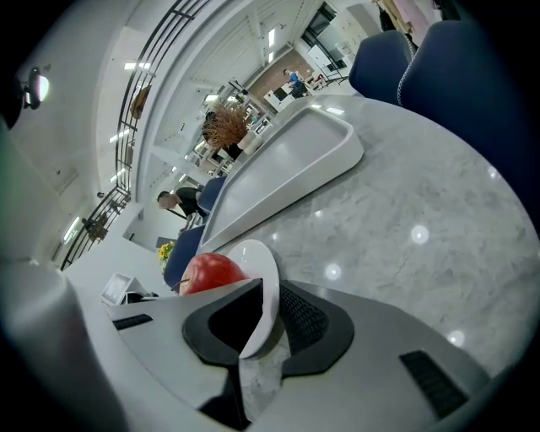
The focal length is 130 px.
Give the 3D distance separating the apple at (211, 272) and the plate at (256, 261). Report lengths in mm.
About 50 mm
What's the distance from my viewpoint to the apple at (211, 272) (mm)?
About 115 mm
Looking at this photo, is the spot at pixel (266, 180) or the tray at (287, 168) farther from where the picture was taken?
The spot at pixel (266, 180)
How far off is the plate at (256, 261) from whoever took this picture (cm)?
About 14.1 cm
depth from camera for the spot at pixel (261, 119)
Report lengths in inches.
About 80.1 in
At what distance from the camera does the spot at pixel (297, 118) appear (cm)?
About 27.2 cm
